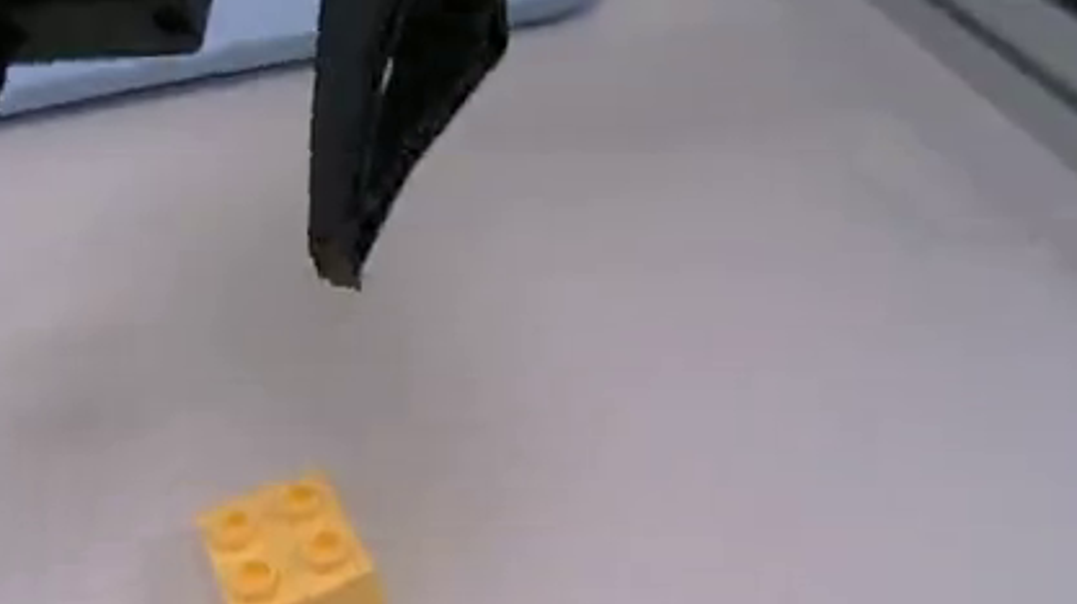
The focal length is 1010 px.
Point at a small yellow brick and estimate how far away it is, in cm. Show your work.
Location: (290, 576)
Opposite edges: (220, 597), (359, 541)
Size in the image = sqrt((359 - 220)^2 + (597 - 541)^2) = 150 px
Physical size: about 3.2 cm
Depth = focal length * physical size / size in the image = 1010 * 3.2 / 150 = 21.5 cm
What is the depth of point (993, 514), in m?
0.23
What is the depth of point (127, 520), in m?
0.26
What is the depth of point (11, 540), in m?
0.26
